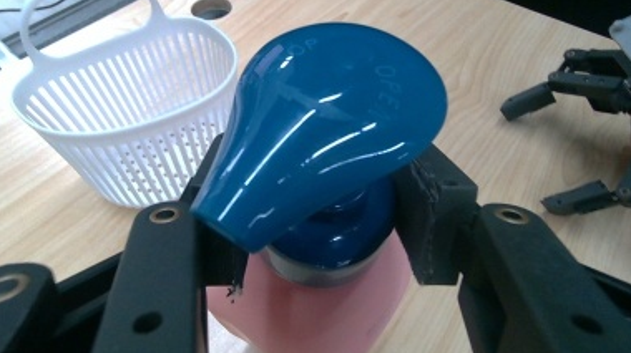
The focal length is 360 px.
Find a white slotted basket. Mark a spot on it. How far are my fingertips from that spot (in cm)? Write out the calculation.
Where the fingertips would meet: pixel (327, 168), depth ≈ 11.2 cm
White slotted basket: pixel (125, 103), depth ≈ 28.7 cm
Ahead = object depth − fingertip depth = 28.7 − 11.2 = 17.5 cm
Right of the fingertips ≈ -14.6 cm
Down from the fingertips ≈ -4.9 cm
Distance = √(ahead² + right² + down²) = √(17.5² + (-14.6)² + (-4.9)²) = 23.3 cm
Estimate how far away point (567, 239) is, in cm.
26.7
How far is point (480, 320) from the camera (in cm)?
7.0
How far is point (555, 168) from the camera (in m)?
0.305
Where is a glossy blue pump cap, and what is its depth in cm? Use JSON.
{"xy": [341, 108], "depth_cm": 7.0}
